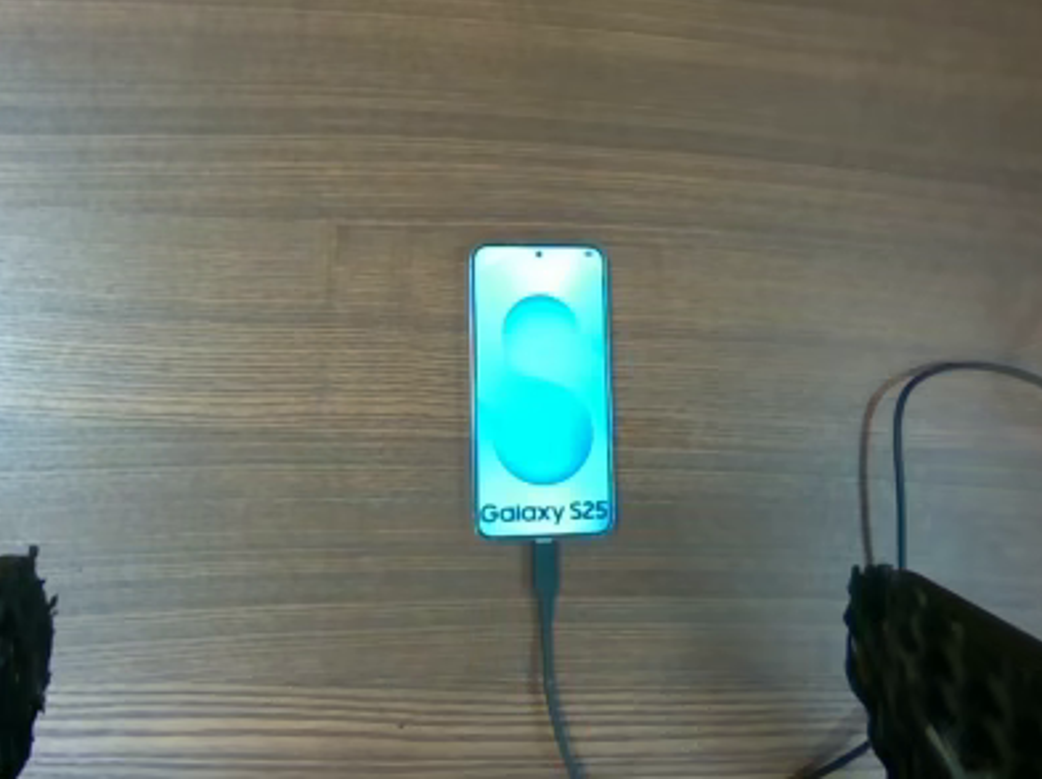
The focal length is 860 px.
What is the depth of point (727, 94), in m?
0.475
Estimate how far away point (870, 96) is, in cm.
49.0
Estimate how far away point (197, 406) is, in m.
0.411
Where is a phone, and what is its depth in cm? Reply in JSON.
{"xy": [536, 284], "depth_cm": 43.7}
